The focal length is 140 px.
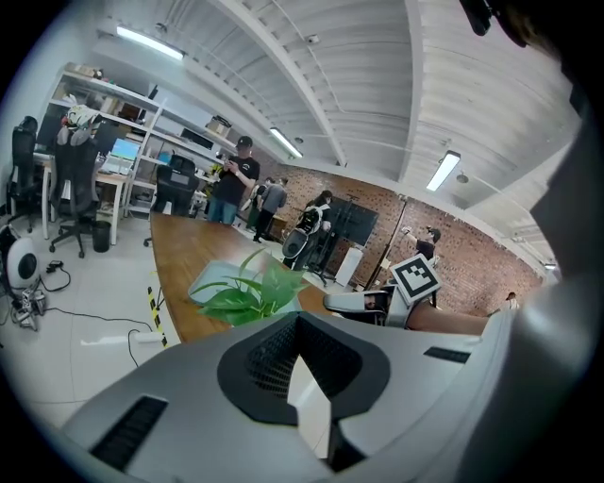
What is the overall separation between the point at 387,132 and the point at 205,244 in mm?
2950

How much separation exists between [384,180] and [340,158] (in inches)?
48.26

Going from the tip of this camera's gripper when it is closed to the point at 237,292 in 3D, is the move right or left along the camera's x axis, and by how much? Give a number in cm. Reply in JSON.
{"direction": "left", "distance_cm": 10.9}

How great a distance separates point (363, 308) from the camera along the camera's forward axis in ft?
0.657

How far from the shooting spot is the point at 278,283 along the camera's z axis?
0.746ft

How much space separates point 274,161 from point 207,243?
204.00 inches

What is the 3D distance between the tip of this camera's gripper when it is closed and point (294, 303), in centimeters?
41.3

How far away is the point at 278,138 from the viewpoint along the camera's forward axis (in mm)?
2805

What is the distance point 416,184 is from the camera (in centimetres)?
265.0

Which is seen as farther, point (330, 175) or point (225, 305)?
point (330, 175)

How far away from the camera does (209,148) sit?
11.166 ft

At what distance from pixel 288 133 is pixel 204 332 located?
427.8cm

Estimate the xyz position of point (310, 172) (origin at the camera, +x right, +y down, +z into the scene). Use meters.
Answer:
(0.365, -2.050, 4.116)

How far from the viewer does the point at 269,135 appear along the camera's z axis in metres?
3.374

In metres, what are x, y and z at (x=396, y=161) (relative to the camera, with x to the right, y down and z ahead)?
(2.121, -1.681, 2.518)

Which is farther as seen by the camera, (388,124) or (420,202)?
(420,202)

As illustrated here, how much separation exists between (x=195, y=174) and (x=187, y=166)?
132.8 centimetres

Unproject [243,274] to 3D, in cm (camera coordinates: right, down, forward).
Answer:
(-21.9, 13.7, 52.9)

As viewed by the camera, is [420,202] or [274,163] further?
[274,163]

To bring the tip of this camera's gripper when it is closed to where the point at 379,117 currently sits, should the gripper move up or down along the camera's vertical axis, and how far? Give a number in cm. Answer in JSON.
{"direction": "up", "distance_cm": 193.0}

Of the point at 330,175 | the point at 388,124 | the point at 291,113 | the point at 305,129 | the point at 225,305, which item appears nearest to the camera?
the point at 225,305

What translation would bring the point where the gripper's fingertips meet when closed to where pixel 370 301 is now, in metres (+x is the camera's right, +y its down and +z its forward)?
(0.104, 0.045, 0.090)

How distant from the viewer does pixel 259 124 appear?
111.34 inches

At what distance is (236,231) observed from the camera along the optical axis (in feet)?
3.308

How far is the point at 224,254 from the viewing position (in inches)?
24.15

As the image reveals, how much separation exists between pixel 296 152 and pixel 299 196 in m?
1.290

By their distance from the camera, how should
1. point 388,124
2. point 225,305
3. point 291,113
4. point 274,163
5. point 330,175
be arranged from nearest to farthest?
point 225,305 → point 388,124 → point 291,113 → point 330,175 → point 274,163
